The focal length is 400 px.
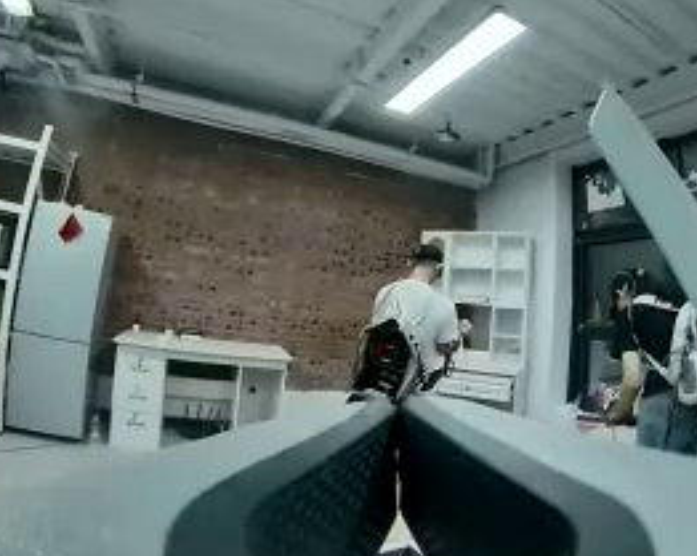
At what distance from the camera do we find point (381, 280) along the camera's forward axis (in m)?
3.982

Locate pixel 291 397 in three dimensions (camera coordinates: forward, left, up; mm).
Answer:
(3637, 514, -1071)

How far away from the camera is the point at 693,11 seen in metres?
1.499

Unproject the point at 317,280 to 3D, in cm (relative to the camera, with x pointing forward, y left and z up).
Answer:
(374.6, 28.3, -2.7)

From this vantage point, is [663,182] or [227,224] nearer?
[663,182]

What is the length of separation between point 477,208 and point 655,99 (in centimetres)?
224.8

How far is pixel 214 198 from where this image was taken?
133.81 inches

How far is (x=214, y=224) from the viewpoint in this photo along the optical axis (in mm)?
3408

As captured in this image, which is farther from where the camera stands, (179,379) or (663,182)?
(179,379)

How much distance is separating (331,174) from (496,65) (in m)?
1.848

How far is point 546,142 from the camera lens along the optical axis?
327.1 centimetres

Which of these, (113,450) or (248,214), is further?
(248,214)

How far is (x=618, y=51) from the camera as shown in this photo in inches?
80.36

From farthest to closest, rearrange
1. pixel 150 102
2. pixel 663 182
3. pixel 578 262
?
pixel 578 262
pixel 150 102
pixel 663 182

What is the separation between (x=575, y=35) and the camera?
199.9 centimetres

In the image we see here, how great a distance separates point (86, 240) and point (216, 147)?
139.5 centimetres

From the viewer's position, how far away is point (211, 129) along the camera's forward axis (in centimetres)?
336.3

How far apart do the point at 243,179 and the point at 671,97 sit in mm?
3531

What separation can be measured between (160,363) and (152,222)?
3.887 feet

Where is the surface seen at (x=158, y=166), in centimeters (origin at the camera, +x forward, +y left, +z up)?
(321.8, 163.0, 89.7)

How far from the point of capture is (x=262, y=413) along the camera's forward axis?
3318 mm

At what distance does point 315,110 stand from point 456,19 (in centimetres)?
182.1

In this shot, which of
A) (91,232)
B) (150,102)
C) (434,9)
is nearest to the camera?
(434,9)
